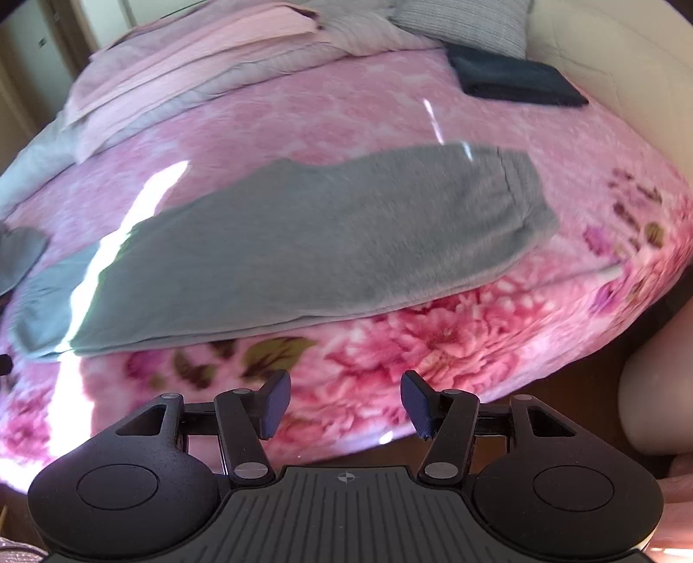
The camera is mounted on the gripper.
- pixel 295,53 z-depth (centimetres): 66.8
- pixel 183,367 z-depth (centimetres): 32.7
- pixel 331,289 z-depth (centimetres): 34.1
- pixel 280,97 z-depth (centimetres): 66.1
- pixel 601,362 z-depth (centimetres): 75.2
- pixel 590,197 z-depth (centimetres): 38.9
